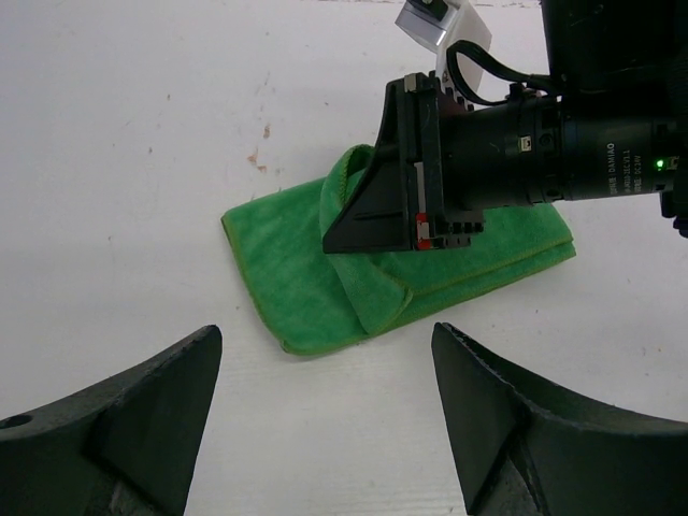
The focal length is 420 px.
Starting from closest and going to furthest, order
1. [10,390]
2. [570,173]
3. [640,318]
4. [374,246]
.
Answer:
[570,173] → [374,246] → [10,390] → [640,318]

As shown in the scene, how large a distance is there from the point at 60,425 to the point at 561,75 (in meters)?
0.211

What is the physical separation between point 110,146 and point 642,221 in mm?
516

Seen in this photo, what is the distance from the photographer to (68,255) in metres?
0.338

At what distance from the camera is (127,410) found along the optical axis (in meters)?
0.083

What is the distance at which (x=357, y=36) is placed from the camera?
1.502 ft

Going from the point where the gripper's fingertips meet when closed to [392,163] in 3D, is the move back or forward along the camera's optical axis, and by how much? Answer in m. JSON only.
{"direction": "forward", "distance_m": 0.101}

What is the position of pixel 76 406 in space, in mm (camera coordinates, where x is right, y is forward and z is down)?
(-52, 79, 28)

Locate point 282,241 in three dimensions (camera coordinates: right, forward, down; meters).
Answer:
(-0.057, 0.349, -0.017)

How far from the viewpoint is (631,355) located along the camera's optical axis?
365 millimetres

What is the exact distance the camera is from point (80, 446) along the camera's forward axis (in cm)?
6.8

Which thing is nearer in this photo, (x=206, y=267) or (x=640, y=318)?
(x=206, y=267)

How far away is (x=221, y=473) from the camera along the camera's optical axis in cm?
29.7

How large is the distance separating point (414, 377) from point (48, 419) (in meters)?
0.292

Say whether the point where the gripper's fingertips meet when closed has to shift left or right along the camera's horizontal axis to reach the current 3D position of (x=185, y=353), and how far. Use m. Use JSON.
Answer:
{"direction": "left", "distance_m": 0.037}

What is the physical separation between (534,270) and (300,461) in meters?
0.252

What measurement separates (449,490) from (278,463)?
0.129m

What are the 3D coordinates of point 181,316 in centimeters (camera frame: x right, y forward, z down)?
(-13.5, 33.2, 4.4)

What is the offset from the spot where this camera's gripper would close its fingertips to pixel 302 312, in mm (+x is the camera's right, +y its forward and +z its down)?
(-30, 180, 15)

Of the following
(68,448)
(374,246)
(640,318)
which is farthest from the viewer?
(640,318)

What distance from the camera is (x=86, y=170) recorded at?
0.366 meters

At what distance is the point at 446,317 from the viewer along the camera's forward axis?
14.07 inches

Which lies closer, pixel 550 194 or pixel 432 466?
pixel 550 194

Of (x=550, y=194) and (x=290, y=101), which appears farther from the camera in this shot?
(x=290, y=101)

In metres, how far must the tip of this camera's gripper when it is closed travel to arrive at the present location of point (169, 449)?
0.063

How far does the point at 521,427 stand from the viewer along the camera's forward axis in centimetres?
7.6

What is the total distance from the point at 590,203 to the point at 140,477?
1.465 ft
